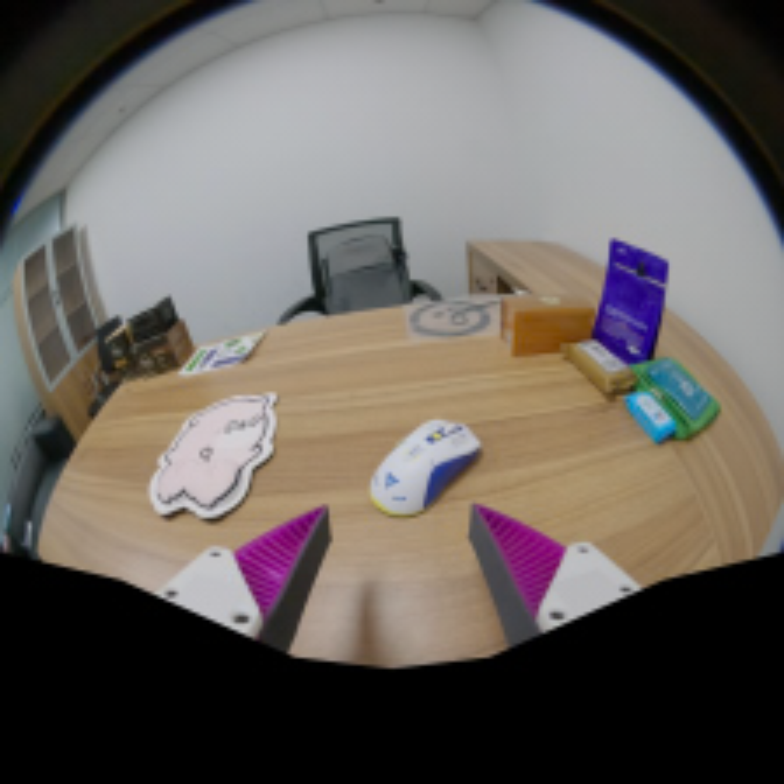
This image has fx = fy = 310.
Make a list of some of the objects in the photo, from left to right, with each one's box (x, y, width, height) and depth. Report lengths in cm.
- brown cardboard box: [130, 318, 62, 60], 57.4 cm
- pink cartoon mouse pad: [150, 392, 126, 126], 31.9 cm
- black office chair: [280, 217, 161, 109], 114.2 cm
- white computer mouse: [371, 420, 109, 94], 27.1 cm
- brown cardboard box: [500, 294, 95, 63], 41.4 cm
- purple pouch: [592, 238, 76, 126], 35.4 cm

